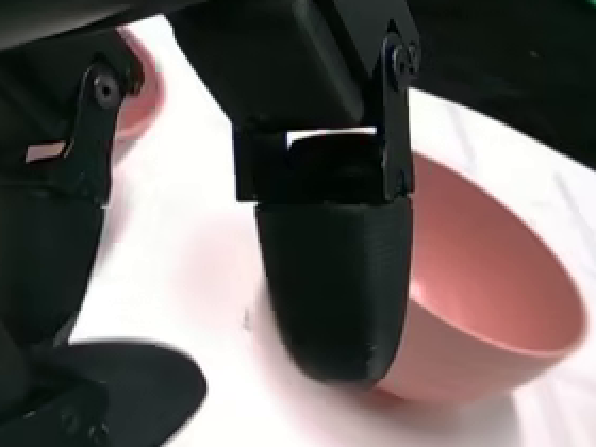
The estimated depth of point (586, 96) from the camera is 99.2 centimetres.
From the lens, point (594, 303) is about 47.5 centimetres away.
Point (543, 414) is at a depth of 35.8 centimetres.
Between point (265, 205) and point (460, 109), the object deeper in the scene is point (460, 109).
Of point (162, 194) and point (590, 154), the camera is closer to point (162, 194).
